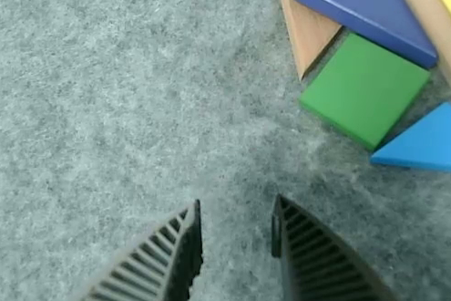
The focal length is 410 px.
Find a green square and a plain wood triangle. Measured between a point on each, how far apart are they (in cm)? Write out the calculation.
Green square: pixel (365, 90), depth ≈ 14.8 cm
Plain wood triangle: pixel (311, 31), depth ≈ 16.3 cm
Difference across the image ≈ 3.0 cm
Depth difference = 16.3 - 14.8 = 1.5 cm
Distance = sqrt(difference across the image^2 + depth difference^2) = sqrt(3.0^2 + 1.5^2) = 3.4 cm
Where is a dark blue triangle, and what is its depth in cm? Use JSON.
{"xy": [365, 4], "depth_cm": 15.6}
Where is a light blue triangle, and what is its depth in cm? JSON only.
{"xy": [447, 145], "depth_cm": 13.5}
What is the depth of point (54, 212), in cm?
17.1
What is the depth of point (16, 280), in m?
0.167
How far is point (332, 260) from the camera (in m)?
0.097
